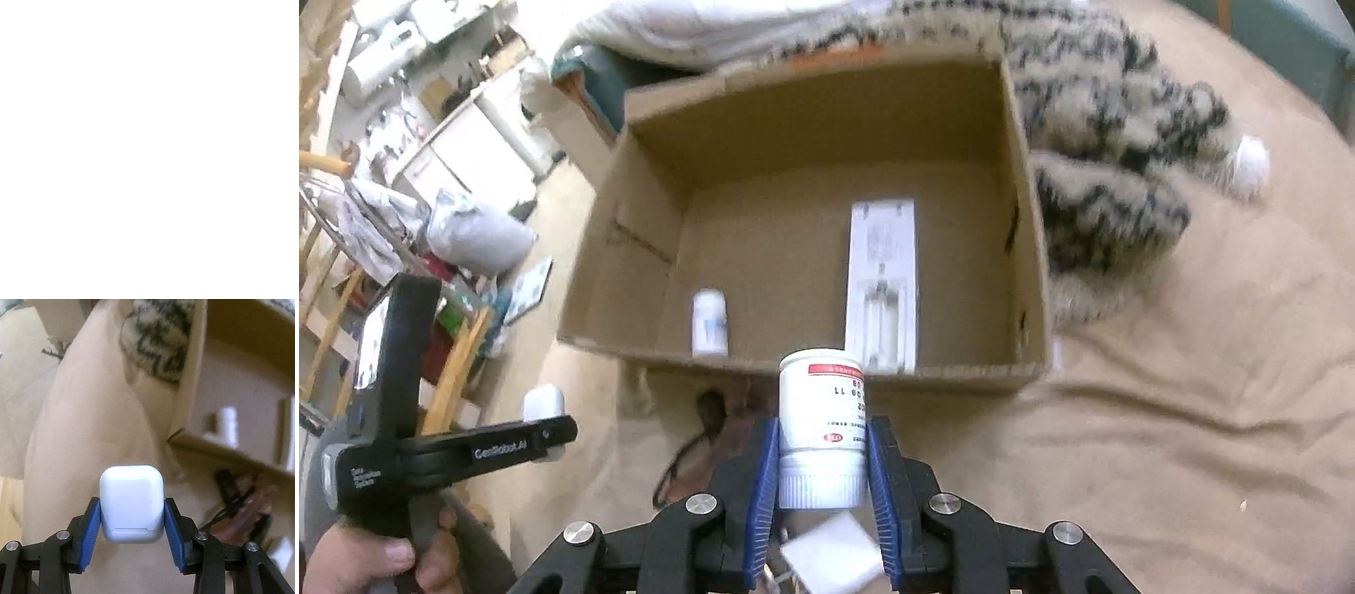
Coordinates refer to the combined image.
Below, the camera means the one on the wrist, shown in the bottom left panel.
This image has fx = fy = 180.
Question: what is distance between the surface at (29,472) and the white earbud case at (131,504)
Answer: About 16.3 cm apart.

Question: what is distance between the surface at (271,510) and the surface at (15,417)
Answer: About 103.5 cm apart.

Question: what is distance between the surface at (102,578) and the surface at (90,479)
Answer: About 11.8 cm apart.

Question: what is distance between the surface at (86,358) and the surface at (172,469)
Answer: About 22.2 cm apart.

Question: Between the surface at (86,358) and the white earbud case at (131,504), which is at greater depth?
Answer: Probably the surface at (86,358).

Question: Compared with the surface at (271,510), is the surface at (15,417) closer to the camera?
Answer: No

